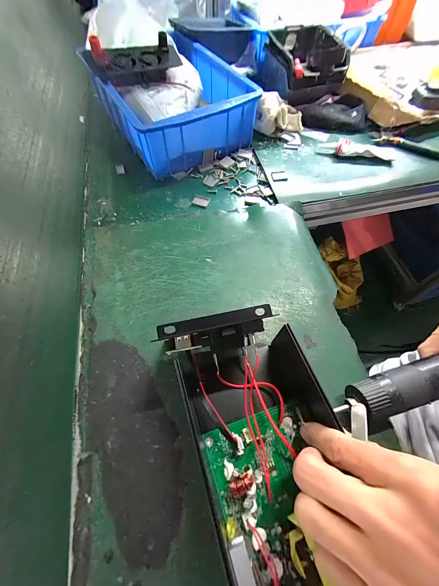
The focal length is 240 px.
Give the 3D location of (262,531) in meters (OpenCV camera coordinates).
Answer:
(0.032, 0.176, 0.177)

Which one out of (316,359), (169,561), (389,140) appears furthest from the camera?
(389,140)

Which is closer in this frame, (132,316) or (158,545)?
(158,545)

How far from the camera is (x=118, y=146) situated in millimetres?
415

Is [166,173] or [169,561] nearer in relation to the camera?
[169,561]

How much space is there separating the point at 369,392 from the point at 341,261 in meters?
0.967

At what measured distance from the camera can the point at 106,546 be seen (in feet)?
0.579

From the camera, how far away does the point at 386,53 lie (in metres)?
0.496

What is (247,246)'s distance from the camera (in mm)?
316

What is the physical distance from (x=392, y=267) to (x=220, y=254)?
1.073 metres

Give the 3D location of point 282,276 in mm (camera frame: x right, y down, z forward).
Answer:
(79, -21, 297)

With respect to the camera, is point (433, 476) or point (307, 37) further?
point (307, 37)

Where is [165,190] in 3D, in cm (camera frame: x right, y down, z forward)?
(-8.2, -15.6, 36.5)

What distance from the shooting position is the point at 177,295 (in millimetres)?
281

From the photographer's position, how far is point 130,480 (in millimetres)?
197

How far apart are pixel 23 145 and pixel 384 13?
0.730m

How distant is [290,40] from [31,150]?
1.677 feet

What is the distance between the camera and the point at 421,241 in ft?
3.244

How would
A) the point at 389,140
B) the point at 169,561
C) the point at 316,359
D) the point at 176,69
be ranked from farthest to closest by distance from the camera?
the point at 389,140, the point at 176,69, the point at 316,359, the point at 169,561

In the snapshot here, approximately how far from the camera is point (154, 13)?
46.9 centimetres

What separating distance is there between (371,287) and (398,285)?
0.337 feet

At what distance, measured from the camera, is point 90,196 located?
35.1 cm

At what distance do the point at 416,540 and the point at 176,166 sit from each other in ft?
1.409
